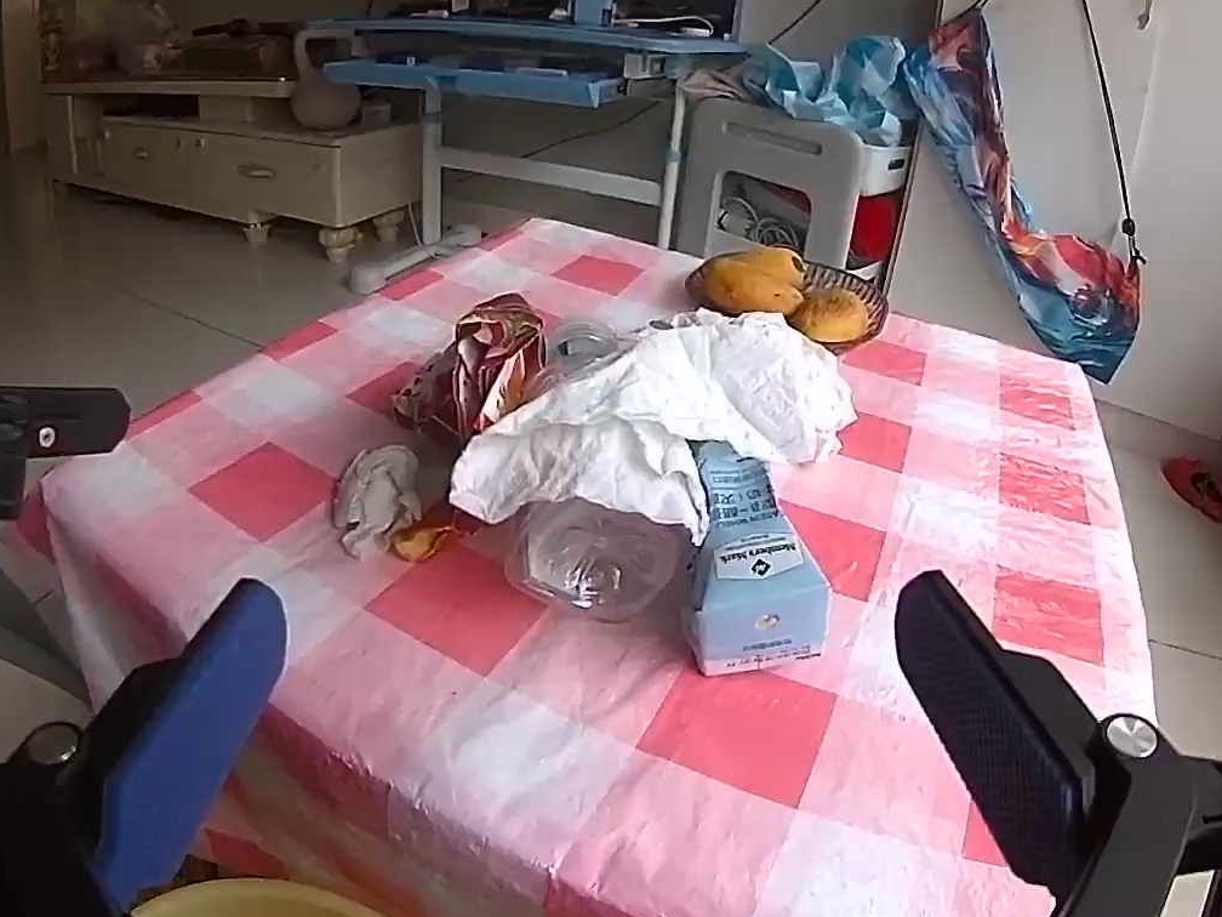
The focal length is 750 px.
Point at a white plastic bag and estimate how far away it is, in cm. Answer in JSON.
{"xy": [673, 413], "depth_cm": 27.2}
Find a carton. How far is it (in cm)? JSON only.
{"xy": [752, 570], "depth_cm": 23.8}
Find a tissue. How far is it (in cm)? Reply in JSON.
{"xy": [382, 491], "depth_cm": 32.1}
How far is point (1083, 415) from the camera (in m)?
0.447
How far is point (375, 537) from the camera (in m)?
0.307
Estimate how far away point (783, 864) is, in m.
0.186
